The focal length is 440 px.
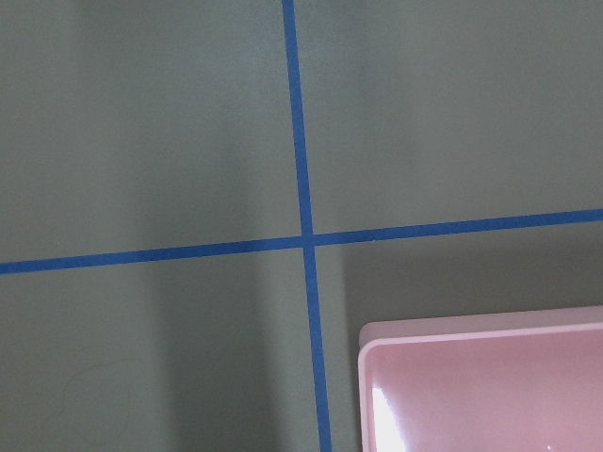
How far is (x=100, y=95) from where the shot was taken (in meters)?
0.39

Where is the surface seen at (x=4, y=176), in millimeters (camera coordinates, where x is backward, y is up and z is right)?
(-395, 44, -272)

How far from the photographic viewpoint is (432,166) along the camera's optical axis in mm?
380

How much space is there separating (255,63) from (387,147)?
13.9 cm

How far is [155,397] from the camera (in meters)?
0.38

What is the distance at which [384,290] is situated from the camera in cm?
37.8

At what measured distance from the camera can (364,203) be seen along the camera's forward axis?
0.38 m

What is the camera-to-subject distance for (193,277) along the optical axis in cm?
38.5

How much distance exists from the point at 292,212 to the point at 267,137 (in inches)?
2.79

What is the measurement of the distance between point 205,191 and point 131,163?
7.2 centimetres

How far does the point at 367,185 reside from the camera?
0.38 meters

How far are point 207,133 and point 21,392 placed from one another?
286 millimetres

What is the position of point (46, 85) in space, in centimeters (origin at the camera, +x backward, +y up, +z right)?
(-39.6, 12.7, -23.4)

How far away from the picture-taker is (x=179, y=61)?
392mm

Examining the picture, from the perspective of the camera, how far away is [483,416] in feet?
1.20

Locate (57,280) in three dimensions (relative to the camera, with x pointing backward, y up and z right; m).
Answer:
(-0.390, -0.050, -0.220)

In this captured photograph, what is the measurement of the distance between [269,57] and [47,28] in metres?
0.21

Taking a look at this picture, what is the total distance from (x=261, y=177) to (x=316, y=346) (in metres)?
0.15
